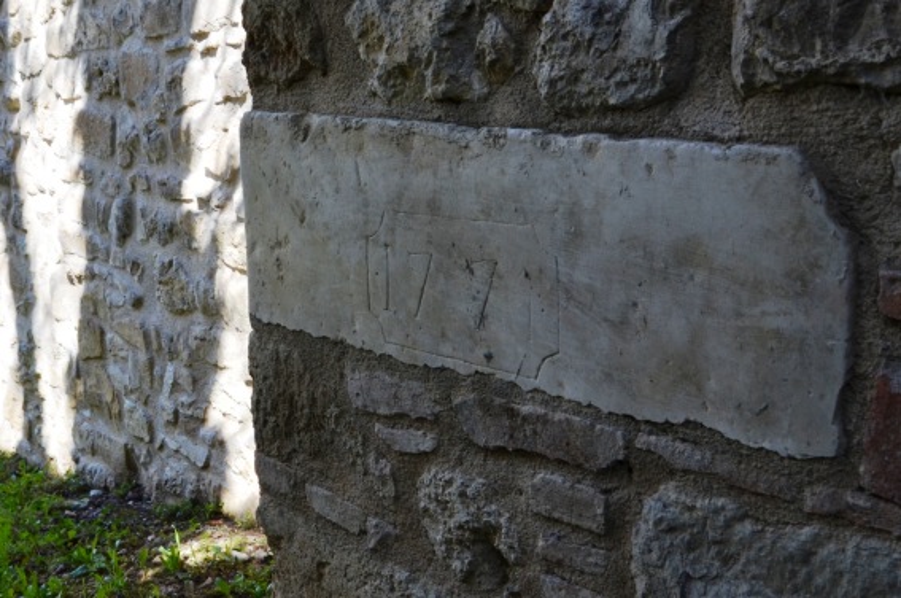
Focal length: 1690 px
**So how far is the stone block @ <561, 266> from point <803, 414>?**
0.32 meters

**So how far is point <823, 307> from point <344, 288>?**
0.70 meters

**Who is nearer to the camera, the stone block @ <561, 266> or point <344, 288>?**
the stone block @ <561, 266>

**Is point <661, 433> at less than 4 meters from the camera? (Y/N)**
Y

